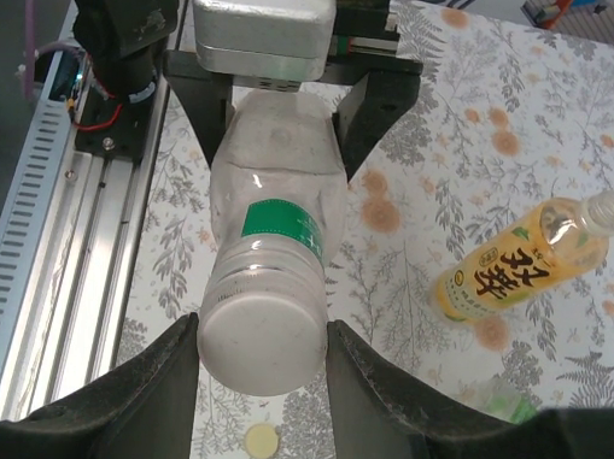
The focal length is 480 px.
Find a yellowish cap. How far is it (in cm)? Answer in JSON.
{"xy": [263, 439], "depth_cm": 42.3}
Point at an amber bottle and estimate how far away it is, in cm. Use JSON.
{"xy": [514, 264], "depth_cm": 38.0}
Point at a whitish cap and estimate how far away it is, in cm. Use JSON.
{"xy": [264, 346], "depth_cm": 14.3}
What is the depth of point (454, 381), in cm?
47.9
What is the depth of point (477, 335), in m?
0.502
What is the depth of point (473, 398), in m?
0.475
